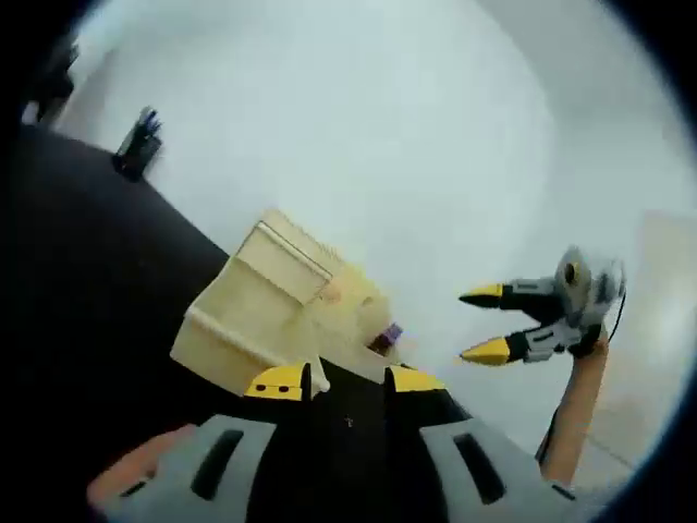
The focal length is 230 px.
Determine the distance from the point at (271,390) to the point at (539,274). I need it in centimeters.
About 85.7 cm.
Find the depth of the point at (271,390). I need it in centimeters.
Looks like 7.4 cm.
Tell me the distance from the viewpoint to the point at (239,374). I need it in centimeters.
14.4 cm, roughly.
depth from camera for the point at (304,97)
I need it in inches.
Its depth is about 17.6 in.
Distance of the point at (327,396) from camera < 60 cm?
yes
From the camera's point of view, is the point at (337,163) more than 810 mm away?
no
